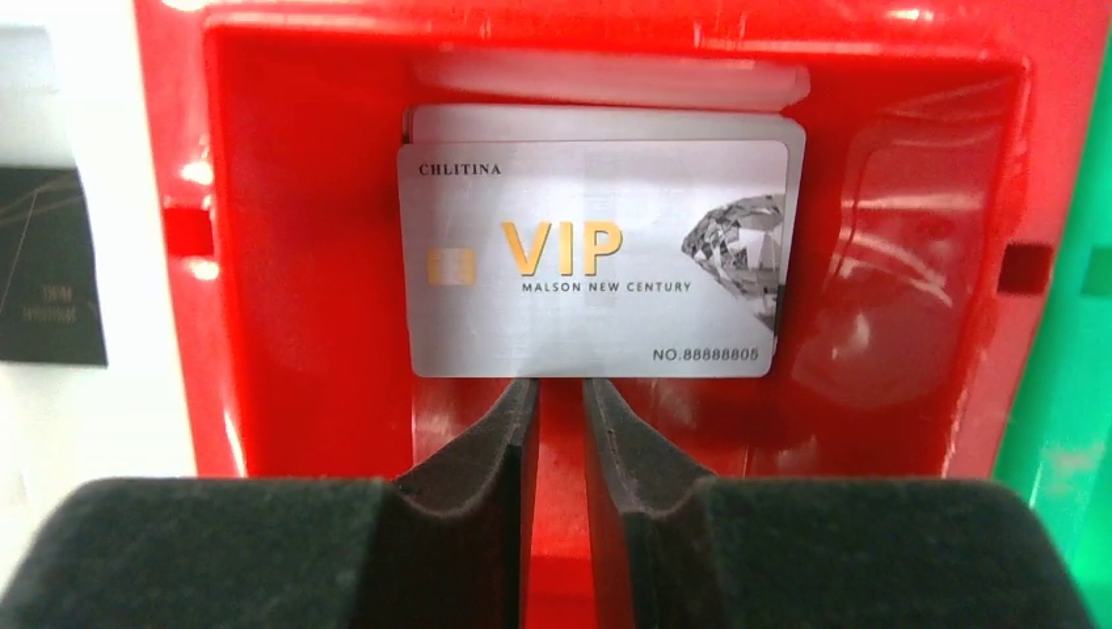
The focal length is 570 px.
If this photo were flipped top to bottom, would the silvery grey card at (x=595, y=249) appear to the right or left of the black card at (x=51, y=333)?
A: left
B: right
B
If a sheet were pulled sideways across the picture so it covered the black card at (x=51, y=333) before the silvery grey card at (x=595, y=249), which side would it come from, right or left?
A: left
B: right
A
